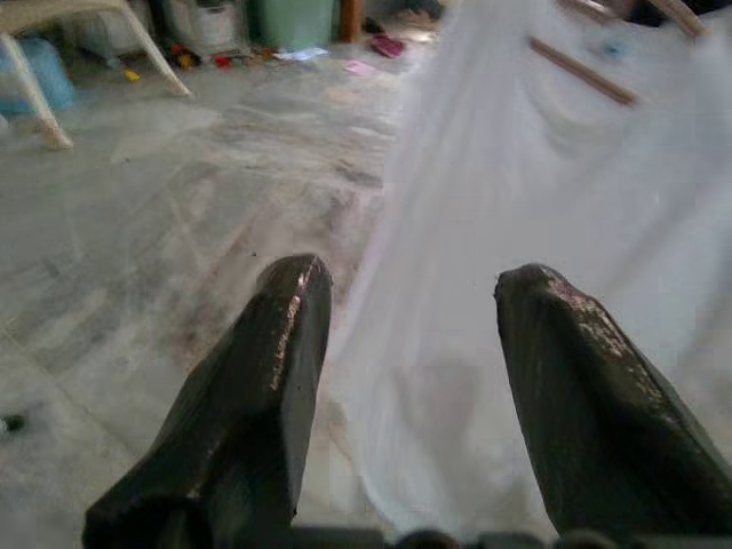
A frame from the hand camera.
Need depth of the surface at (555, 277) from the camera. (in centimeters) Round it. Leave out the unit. 9
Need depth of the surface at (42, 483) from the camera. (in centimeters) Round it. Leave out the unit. 75
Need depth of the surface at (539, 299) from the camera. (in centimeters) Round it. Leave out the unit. 8
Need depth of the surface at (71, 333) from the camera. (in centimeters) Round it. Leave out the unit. 93
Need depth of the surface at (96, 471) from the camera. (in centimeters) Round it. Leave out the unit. 76
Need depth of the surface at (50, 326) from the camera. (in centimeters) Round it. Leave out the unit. 94
